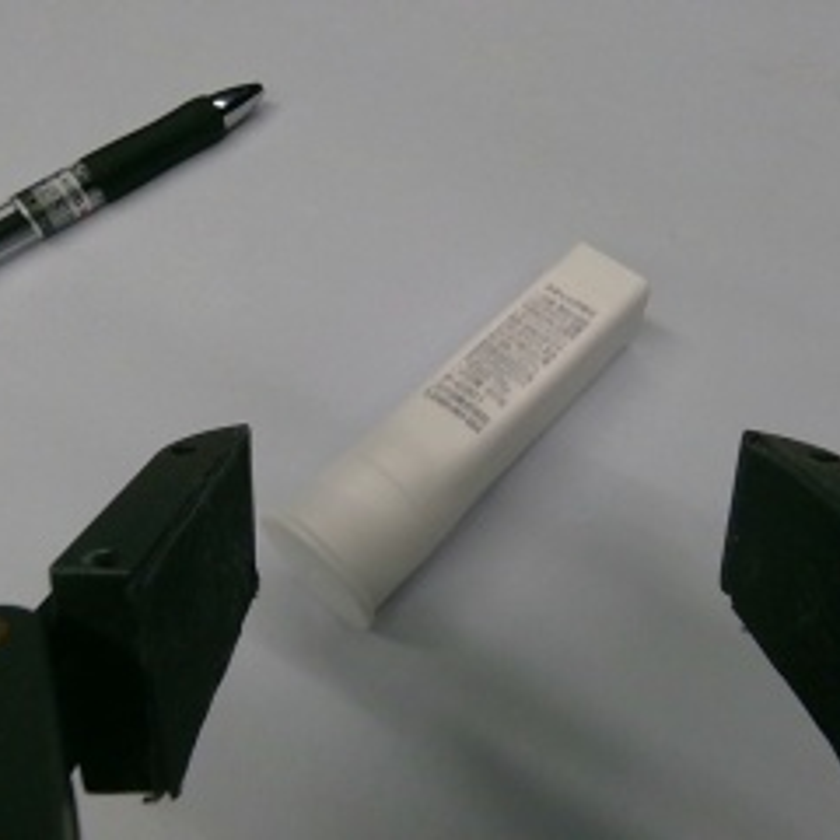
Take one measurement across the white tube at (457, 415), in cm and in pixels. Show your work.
True span: about 2.1 cm
Opposite edges: (424, 382), (506, 464)
Span in the image = sqrt((506 - 424)^2 + (464 - 382)^2) = 116 px
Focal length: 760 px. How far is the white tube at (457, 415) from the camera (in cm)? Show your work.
Distance = focal length * true span / span in the image = 760 * 2.1 / 116 = 13.8 cm
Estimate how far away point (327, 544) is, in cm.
12.4
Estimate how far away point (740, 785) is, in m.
0.127
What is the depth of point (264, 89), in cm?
22.3
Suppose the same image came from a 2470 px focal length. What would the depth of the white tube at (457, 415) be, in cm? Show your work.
Distance = focal length * true span / span in the image = 2470 * 2.1 / 116 = 44.7 cm
